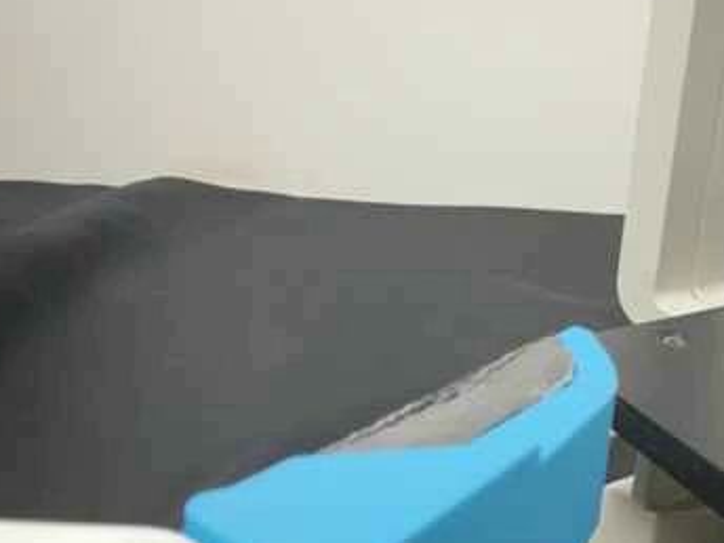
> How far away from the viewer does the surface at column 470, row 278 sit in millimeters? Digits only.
781
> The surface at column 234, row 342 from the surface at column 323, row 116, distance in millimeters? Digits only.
357
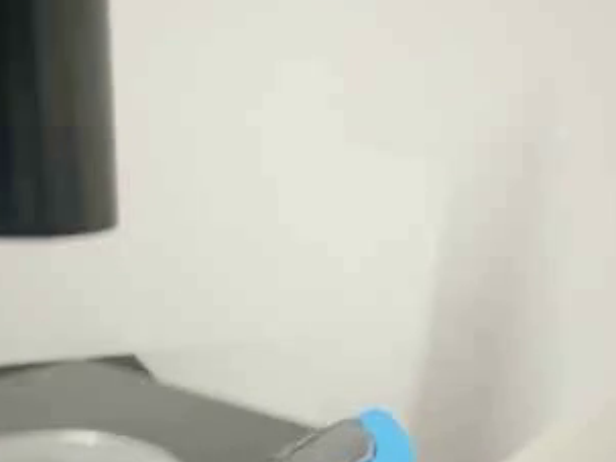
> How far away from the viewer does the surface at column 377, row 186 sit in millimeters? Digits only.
415
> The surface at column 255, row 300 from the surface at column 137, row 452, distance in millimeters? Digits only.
230
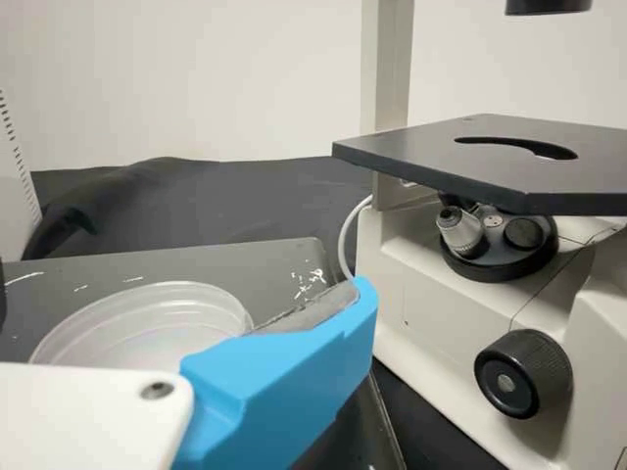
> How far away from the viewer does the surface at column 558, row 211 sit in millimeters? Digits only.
194
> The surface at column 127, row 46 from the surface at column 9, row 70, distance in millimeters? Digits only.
280
